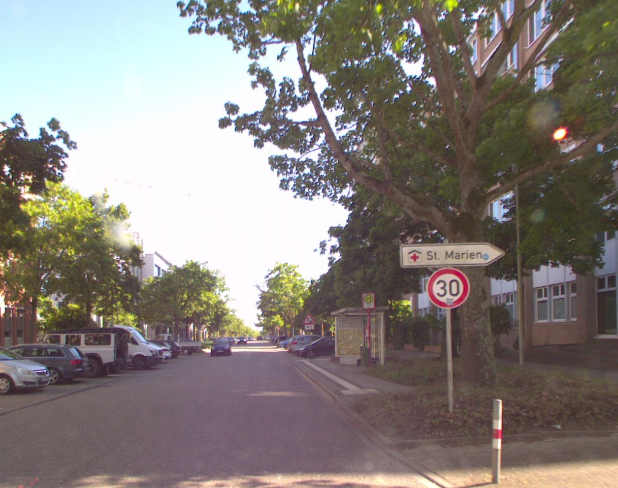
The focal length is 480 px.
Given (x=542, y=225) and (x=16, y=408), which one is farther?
(x=542, y=225)

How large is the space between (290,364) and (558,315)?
1592 cm

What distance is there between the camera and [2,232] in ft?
37.3

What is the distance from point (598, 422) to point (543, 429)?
88 centimetres

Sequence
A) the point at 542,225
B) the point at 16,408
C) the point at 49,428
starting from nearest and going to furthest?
the point at 49,428 → the point at 16,408 → the point at 542,225

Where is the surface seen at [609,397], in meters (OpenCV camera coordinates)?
(4.43, 2.29, 7.42)

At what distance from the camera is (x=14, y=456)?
552 cm

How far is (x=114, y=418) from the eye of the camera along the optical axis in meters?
8.48

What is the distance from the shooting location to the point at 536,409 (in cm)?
704

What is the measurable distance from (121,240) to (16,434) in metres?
29.1

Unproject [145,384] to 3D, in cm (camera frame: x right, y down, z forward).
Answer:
(-559, 465, 1511)

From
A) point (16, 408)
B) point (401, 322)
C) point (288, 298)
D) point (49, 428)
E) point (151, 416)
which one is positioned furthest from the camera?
point (288, 298)

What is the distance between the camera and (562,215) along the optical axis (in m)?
12.8

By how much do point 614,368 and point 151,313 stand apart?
42.1 metres

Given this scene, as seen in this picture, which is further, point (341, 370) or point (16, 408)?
point (341, 370)

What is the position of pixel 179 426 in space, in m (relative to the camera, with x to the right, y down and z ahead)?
(-2.25, 3.08, 7.65)

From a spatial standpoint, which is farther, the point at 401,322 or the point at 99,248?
the point at 401,322

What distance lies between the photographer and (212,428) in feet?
25.1

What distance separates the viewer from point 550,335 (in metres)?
29.4

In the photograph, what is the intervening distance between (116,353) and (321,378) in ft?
28.7

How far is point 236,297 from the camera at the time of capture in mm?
73122

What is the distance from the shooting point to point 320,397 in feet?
40.0

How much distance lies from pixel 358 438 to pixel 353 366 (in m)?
13.8
